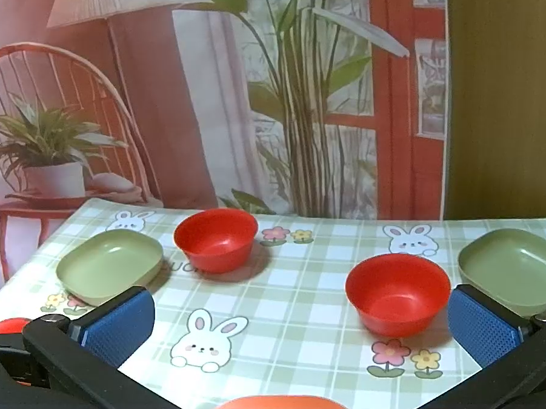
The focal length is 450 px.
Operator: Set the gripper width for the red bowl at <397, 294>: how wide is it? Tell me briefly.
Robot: About 11.2 cm.
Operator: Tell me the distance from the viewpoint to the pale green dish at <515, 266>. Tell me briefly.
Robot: Maybe 56.7 cm.
